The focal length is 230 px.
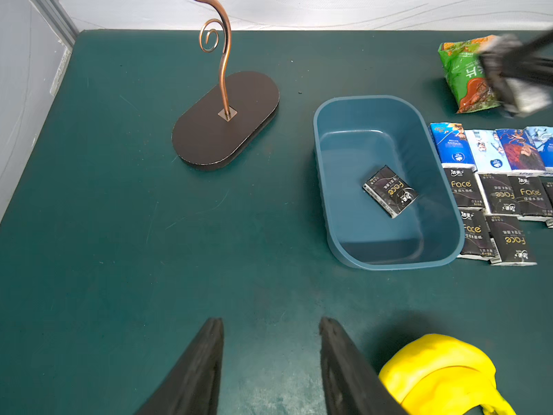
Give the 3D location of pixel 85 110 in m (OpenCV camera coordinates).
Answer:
(-0.351, -0.166, 0.417)

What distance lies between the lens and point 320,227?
34.4cm

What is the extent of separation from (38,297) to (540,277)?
2.212 ft

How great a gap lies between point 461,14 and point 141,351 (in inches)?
31.63

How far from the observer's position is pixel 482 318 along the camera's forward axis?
0.303 meters

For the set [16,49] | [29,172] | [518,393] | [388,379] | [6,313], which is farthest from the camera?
[16,49]

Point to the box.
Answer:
(393,260)

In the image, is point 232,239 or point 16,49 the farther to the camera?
point 16,49

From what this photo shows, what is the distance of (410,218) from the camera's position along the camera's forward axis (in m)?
0.345

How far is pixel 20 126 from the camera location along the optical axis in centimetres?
40.5

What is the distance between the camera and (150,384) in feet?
0.897

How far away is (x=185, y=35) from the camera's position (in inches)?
19.37

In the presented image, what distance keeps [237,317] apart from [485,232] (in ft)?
1.143

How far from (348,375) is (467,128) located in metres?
0.499

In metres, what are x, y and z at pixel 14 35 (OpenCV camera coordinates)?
(-0.467, -0.287, 0.397)

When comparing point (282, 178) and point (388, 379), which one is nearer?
point (388, 379)

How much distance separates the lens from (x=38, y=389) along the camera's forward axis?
270 millimetres

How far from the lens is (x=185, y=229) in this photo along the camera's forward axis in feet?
1.116
